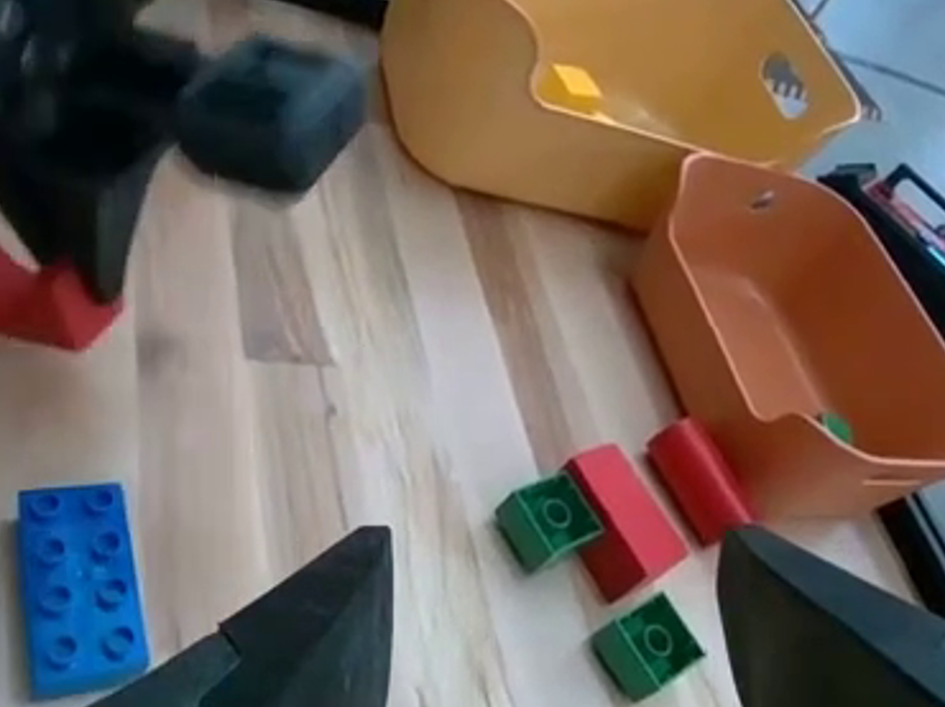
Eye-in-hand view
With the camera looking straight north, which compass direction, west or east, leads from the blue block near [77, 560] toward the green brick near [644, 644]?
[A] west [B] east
B

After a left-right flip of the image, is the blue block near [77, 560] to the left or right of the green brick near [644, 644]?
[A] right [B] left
A

